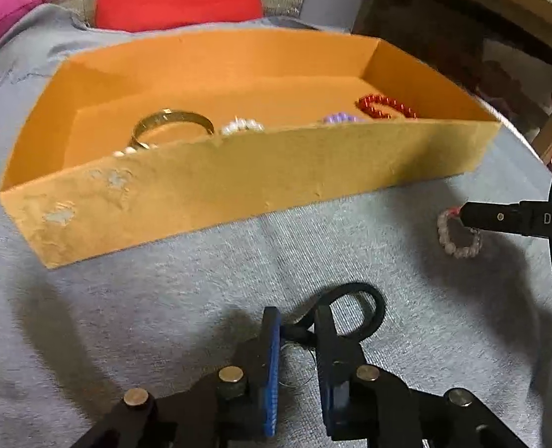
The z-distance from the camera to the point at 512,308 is 6.3 inches.
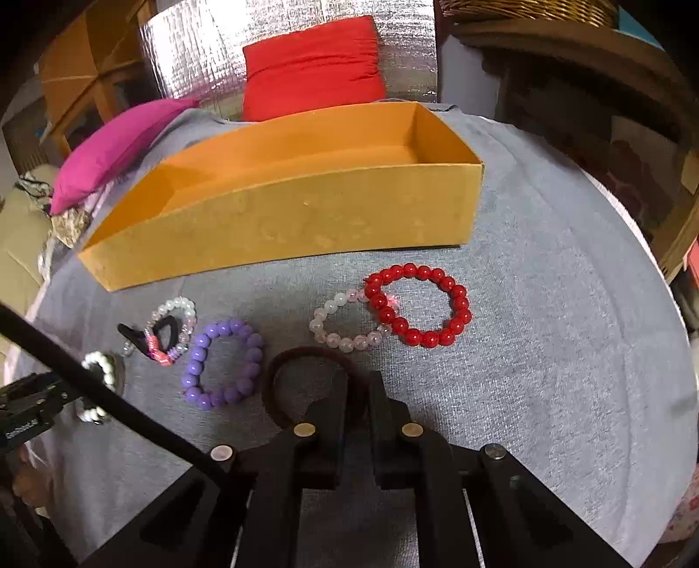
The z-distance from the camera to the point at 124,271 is 7.2 inches.
